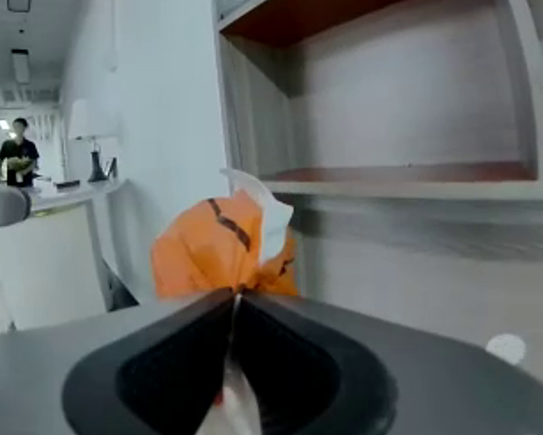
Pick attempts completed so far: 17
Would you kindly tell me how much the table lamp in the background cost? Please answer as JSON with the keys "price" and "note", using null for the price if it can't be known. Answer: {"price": null, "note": "I can't tell the lamp's price from the photo."}
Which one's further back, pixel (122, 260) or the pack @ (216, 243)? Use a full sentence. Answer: Depth comparison of pixel (122, 260) and the pack @ (216, 243): the farther is pixel (122, 260).
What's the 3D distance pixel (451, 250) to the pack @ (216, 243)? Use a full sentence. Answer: The 3D distance between pixel (451, 250) and the pack @ (216, 243) comes to 295 millimetres.
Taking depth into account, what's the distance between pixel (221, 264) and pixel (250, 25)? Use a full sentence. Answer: From pixel (221, 264) to pixel (250, 25) it is 312 millimetres.
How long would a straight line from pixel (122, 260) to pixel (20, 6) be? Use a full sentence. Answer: Going straight from pixel (122, 260) to pixel (20, 6) covers 2248 millimetres.
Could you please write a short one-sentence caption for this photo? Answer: A black gripper holds a crumpled orange and white item in front of an empty shelf.
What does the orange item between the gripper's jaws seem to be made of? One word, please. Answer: Plastic
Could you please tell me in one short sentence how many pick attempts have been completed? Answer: So far, 17 pick attempts have been completed.
